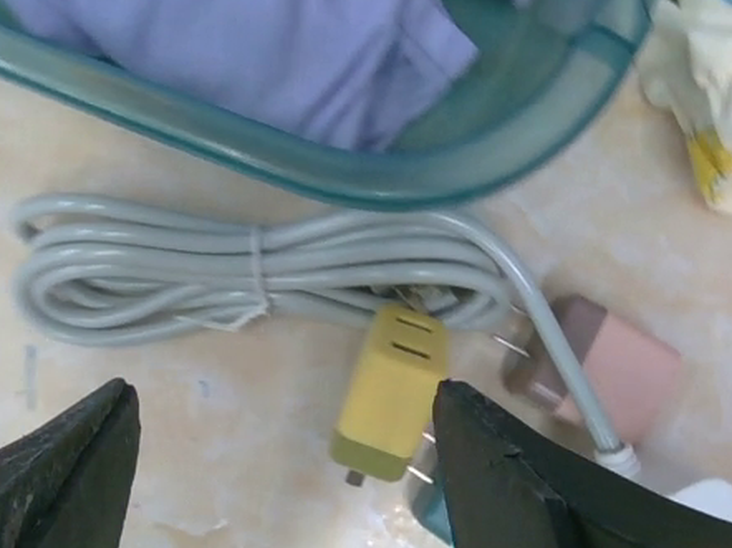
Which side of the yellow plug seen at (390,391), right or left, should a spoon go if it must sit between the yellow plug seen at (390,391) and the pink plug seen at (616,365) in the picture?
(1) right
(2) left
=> (1)
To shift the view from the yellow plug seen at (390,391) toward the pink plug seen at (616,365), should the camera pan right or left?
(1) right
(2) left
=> (1)
